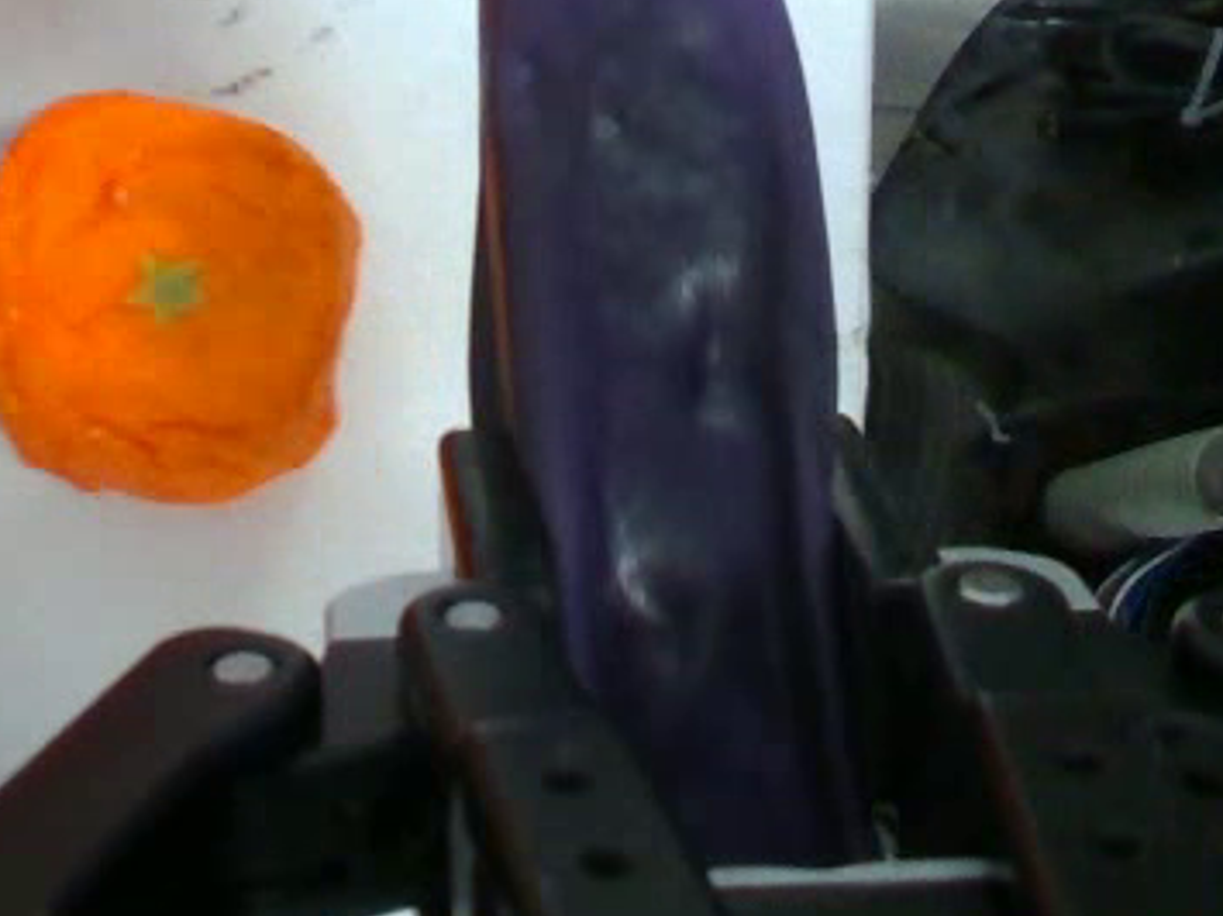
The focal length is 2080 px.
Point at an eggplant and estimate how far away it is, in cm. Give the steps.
Pixel: (652, 284)
Opposite edges: (485, 180), (815, 159)
Span in pixels = √((815 − 485)² + (180 − 159)²) = 331 px
Real span ≈ 2.8 cm
Distance = focal length × real span ÷ span in pixels = 2080 × 2.8 ÷ 331 = 17.6 cm
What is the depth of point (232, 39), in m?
0.350
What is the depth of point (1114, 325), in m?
0.719
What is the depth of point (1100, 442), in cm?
71.7
